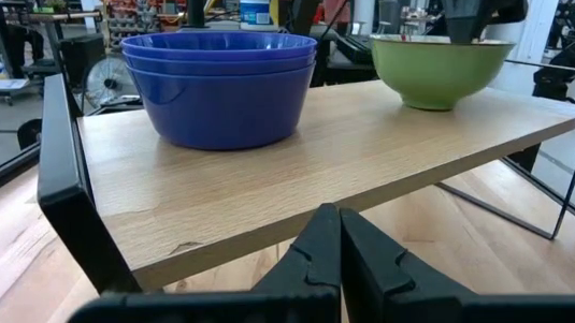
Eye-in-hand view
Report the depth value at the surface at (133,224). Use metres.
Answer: I'd say 0.135 metres.
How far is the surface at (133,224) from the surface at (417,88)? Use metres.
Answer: About 0.229 metres apart.
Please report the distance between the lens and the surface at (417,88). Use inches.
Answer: About 10.8 inches.
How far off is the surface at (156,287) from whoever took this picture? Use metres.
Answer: About 0.121 metres.
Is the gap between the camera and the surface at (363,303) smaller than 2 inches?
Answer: No.
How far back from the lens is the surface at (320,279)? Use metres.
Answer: 0.062 metres from the camera.
